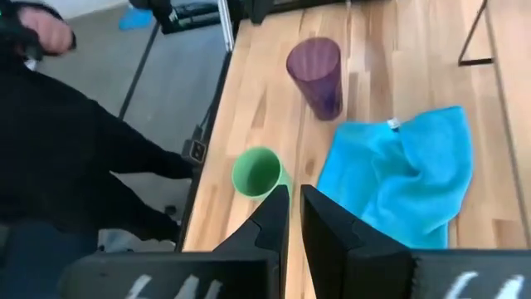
Input: The tumbler width in inches? Number only.
Output: 3.1
Input: Let me know the depth of the cloth. Give it in inches. Number only.
Output: 17.9
Input: How long is the tumbler, measured along its longest visible side in inches? Number only.
Output: 5.7
Input: Length of the straight line joining the tumbler at pixel (x=315, y=74) and the green cup at pixel (x=256, y=173) in inches? Number only.
Output: 8.0
Input: Find the depth of the green cup. Give it in inches. Number only.
Output: 19.6
